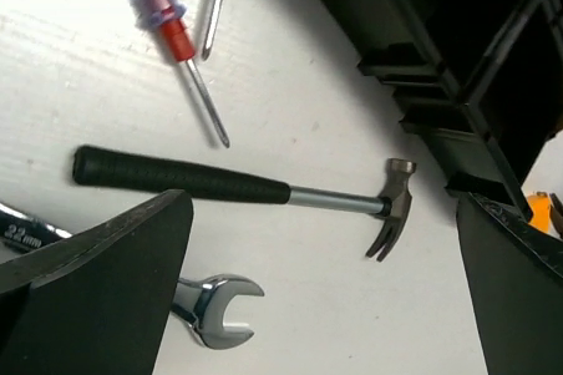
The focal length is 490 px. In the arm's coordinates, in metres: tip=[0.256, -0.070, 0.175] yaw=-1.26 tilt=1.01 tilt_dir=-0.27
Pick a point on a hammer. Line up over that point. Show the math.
Hammer: at (101, 167)
Spot straight below the gripper: (145, 157)
Gap right in the picture ≈ -0.023 m
Gap up in the picture ≈ -0.004 m
Picture right, in the arm's axes = (cos(yaw), sin(yaw)) = (cos(-1.26), sin(-1.26)) = (0.306, -0.952)
Picture up, in the arm's axes = (-sin(yaw), cos(yaw)) = (0.952, 0.306)
Move = gap right × picture right + gap up × picture up = -0.023 × (0.306, -0.952) + (-0.004) × (0.952, 0.306) = (-0.011, 0.021) m
Target = tip + move = (0.256, -0.070) + (-0.011, 0.021) = (0.245, -0.049) m
Length of the move = √((-0.011)² + 0.021²) = 0.024 m
Lined up before moving (within 0.02 m)? 0.024 ≥ 0.02, so no
